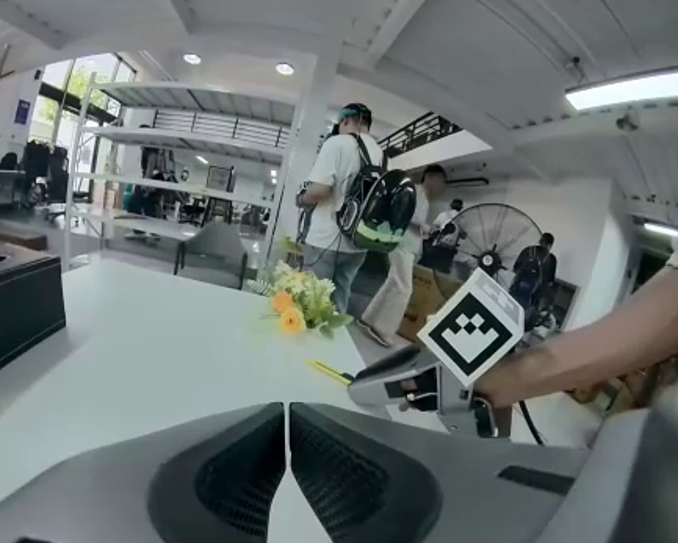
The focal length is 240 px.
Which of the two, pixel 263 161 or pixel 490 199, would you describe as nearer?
pixel 263 161

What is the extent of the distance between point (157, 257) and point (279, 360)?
8.840 ft

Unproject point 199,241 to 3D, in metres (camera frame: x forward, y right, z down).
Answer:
(1.581, -1.040, -0.243)

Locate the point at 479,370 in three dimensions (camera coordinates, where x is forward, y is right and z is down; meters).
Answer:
(0.182, 0.121, 0.080)

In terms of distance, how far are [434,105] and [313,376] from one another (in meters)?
3.117

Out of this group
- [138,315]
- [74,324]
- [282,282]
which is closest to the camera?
[74,324]

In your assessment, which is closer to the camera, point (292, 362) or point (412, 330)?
point (292, 362)

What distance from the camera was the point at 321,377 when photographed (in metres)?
0.297

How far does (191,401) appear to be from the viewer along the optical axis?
7.13 inches

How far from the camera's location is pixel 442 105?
2408 millimetres

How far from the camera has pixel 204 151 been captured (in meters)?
1.955

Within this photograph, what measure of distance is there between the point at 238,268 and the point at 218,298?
140.5cm

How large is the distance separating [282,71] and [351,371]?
7000 millimetres

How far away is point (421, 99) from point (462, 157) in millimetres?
1513

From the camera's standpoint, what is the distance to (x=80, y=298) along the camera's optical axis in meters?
0.237

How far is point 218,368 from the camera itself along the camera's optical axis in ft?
0.794

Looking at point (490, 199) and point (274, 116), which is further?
point (490, 199)

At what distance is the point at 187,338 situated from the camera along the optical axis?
271mm

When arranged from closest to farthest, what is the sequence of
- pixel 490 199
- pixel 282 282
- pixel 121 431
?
pixel 121 431 → pixel 282 282 → pixel 490 199

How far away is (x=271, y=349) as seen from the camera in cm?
32.1

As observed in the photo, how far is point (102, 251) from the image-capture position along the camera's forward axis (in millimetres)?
1805

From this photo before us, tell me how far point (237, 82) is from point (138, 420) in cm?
714.4

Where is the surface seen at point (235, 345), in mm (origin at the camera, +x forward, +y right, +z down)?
(301, -144, 105)
